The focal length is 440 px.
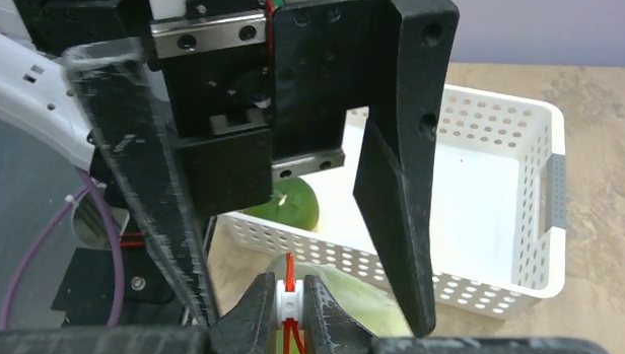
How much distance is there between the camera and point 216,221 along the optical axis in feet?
1.58

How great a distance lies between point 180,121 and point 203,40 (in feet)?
0.11

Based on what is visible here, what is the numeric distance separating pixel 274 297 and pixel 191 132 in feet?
0.26

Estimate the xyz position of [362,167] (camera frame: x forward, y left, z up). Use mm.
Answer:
(192, -22, 4)

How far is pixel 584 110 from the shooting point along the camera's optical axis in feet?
1.80

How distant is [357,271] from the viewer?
406 mm

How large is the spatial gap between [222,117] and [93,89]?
5.6 centimetres

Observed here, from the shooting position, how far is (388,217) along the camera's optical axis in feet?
0.57

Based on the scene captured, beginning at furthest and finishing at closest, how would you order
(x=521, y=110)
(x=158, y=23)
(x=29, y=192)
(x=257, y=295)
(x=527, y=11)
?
1. (x=527, y=11)
2. (x=29, y=192)
3. (x=521, y=110)
4. (x=158, y=23)
5. (x=257, y=295)

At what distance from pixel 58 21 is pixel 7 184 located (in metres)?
0.37

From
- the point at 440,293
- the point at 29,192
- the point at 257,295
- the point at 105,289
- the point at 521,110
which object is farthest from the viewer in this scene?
the point at 29,192

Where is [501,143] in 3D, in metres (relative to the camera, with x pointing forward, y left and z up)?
(0.493, -0.209, 0.037)

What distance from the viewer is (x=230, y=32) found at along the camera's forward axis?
0.14 metres

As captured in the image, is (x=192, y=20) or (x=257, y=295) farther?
(x=192, y=20)

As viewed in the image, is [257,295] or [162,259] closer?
[257,295]

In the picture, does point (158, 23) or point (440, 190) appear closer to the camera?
point (158, 23)

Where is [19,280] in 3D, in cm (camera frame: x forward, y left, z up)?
(43.1, 29.6, -10.5)

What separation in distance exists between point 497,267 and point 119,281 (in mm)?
365

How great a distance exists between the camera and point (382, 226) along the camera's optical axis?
0.596ft

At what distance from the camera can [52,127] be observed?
33.7 centimetres

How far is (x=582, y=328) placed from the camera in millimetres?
396

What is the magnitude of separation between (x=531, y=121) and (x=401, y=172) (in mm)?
359

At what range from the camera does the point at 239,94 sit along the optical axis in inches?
6.52
